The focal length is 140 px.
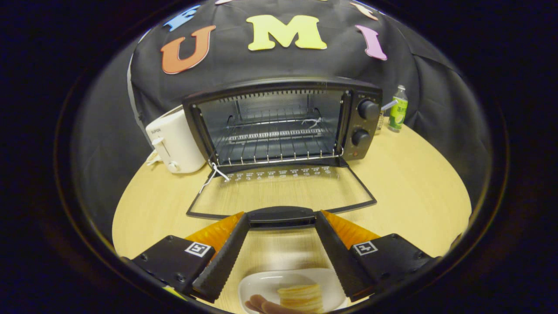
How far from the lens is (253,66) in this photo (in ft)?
1.46

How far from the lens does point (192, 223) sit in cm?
19.7

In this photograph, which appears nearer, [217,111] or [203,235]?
[203,235]

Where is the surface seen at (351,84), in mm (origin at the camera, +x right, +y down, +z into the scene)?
(104, -136, 167)

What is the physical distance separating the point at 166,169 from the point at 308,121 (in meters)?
0.45

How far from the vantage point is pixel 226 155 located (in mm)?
279

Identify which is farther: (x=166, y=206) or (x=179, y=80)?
(x=179, y=80)

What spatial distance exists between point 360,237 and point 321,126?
12.01 inches

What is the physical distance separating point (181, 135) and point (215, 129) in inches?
3.06

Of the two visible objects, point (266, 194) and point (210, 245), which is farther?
point (266, 194)

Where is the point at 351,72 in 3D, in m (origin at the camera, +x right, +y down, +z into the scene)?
(0.316, -0.475, 0.471)

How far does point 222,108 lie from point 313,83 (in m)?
0.21

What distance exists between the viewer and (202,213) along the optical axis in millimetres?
216

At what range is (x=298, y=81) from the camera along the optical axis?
0.17 metres

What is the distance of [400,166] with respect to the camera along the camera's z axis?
271 mm

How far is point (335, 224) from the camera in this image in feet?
0.36

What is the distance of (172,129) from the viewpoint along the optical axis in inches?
8.46

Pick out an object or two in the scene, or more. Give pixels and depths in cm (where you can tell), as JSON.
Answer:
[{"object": "white plate", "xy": [266, 283]}, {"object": "white pop-up toaster", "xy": [174, 141], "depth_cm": 23.3}, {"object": "green bottle", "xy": [397, 109], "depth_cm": 34.3}, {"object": "bare wire rack", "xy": [274, 144]}, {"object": "black toaster oven", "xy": [368, 124], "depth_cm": 21.2}, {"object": "white string", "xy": [217, 171]}]
